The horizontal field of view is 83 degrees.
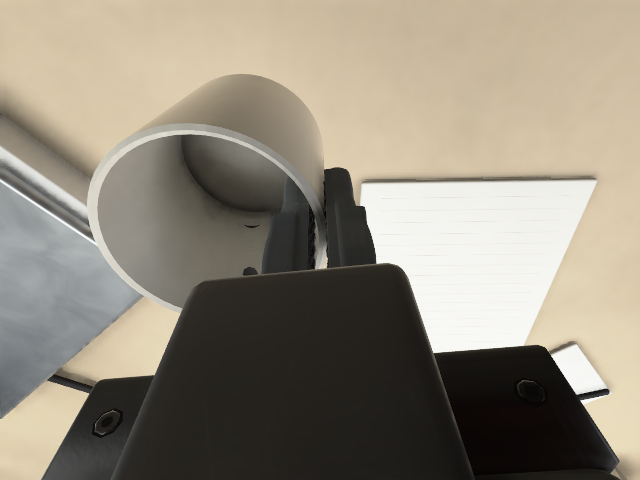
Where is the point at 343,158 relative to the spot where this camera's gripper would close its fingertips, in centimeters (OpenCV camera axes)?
(2.5, -6.2, 21.8)

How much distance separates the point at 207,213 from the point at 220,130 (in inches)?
4.30

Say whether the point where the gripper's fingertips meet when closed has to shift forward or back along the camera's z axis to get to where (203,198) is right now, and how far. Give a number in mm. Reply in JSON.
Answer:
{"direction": "forward", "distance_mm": 54}

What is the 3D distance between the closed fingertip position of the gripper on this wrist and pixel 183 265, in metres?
0.08

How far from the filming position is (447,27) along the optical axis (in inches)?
12.52

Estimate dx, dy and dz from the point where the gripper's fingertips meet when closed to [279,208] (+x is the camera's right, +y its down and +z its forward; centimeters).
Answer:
(-2.6, 0.4, 6.6)

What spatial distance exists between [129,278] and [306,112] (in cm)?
11.6

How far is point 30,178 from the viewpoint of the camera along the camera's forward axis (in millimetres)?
351

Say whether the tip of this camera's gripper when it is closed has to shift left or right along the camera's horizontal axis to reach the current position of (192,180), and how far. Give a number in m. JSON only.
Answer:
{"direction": "left", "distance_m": 0.077}

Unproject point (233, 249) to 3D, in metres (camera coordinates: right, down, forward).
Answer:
(-0.048, 0.005, 0.202)

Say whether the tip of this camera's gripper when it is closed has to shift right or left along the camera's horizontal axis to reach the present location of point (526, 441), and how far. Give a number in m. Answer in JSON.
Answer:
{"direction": "right", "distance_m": 0.029}

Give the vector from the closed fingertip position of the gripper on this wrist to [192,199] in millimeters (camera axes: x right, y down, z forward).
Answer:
(-74, 1, 45)

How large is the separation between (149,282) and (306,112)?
112 millimetres

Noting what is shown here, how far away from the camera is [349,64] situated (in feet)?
1.09

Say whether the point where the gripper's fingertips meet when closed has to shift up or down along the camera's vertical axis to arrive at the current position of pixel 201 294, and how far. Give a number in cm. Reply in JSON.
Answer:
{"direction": "down", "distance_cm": 3.2}

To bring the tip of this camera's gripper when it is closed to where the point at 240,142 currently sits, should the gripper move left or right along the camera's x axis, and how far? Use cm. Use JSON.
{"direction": "left", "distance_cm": 2.5}

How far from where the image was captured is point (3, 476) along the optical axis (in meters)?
0.78

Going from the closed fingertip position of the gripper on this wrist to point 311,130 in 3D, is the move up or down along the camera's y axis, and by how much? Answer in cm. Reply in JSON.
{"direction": "up", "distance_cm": 2.8}

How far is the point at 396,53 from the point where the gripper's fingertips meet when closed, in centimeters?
22.9

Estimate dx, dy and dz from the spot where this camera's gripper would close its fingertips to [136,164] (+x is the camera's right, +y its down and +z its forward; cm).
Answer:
(-7.8, -0.7, -1.3)
